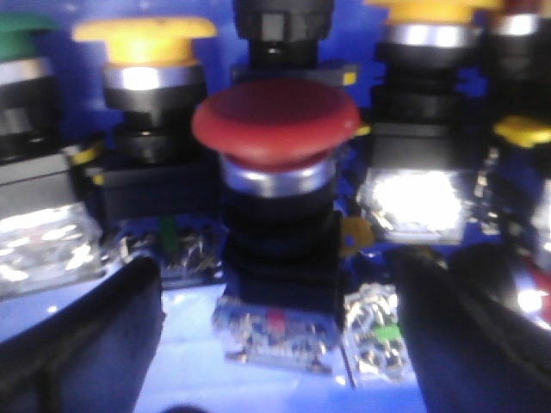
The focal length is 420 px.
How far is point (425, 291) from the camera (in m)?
0.099
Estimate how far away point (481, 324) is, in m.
0.078
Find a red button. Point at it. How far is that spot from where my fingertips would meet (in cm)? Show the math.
Where the fingertips would meet: at (274, 309), depth ~ 11.6 cm
Red button: at (274, 124), depth ~ 8.5 cm
Forward = object depth - fingertip depth = 8.5 - 11.6 = -3.1 cm
Right of the fingertips ~ 0.0 cm
Down from the fingertips ~ -4.6 cm
Total distance = sqrt(forward**2 + right**2 + down**2) = sqrt((-3.1)**2 + 0.0**2 + (-4.6)**2) = 5.5 cm
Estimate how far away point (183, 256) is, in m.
0.130
